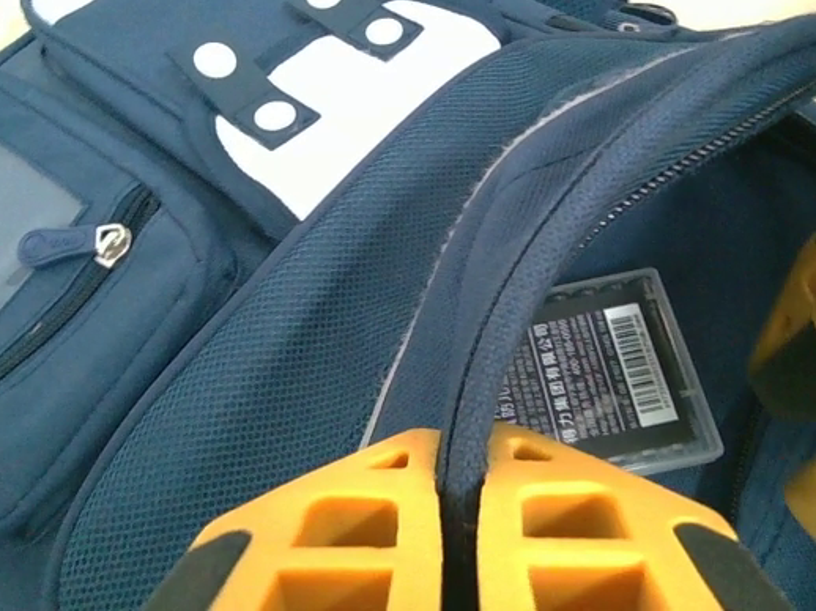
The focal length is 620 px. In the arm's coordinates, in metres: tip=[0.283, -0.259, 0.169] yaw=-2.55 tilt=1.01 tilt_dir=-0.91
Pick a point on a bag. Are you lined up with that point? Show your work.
Bag: pixel (353, 122)
Going straight down, the gripper lands at: (455, 453)
Offset right in the image ~ -0.044 m
Offset up in the image ~ 0.126 m
Image right, in the arm's axes = (cos(yaw), sin(yaw)) = (cos(-2.55), sin(-2.55)) = (-0.830, -0.558)
Image up, in the arm's axes = (-sin(yaw), cos(yaw)) = (0.558, -0.830)
Move = offset right * image right + offset up * image up = -0.044 * (-0.830, -0.558) + 0.126 * (0.558, -0.830) = (0.107, -0.080) m
Goal = tip + move = (0.283, -0.259) + (0.107, -0.080) = (0.390, -0.339) m
Distance to move = sqrt(0.107**2 + (-0.080)**2) = 0.134 m
Lined up (within 0.02 m)? 0.134 >= 0.02, so no
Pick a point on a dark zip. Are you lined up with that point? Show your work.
Dark zip: pixel (139, 205)
Going straight down, the gripper lands at: (455, 453)
Offset right in the image ~ -0.115 m
Offset up in the image ~ 0.094 m
Image right, in the arm's axes = (cos(yaw), sin(yaw)) = (cos(-2.55), sin(-2.55)) = (-0.830, -0.558)
Image up, in the arm's axes = (-sin(yaw), cos(yaw)) = (0.558, -0.830)
Move = offset right * image right + offset up * image up = -0.115 * (-0.830, -0.558) + 0.094 * (0.558, -0.830) = (0.148, -0.014) m
Goal = tip + move = (0.283, -0.259) + (0.148, -0.014) = (0.431, -0.273) m
Distance to move = sqrt(0.148**2 + (-0.014)**2) = 0.149 m
Lined up (within 0.02 m)? 0.149 >= 0.02, so no
